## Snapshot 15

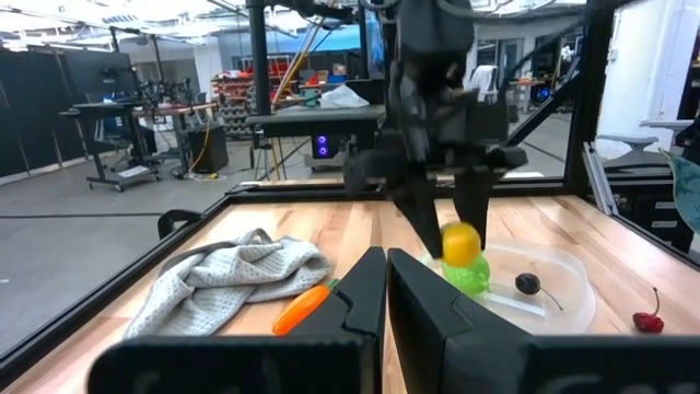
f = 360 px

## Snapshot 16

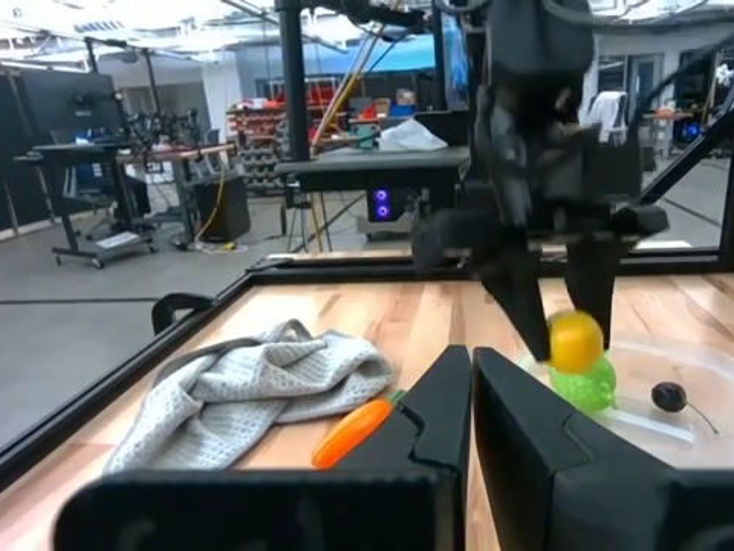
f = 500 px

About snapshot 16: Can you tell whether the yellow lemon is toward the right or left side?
Right

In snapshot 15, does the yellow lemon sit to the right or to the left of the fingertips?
Right

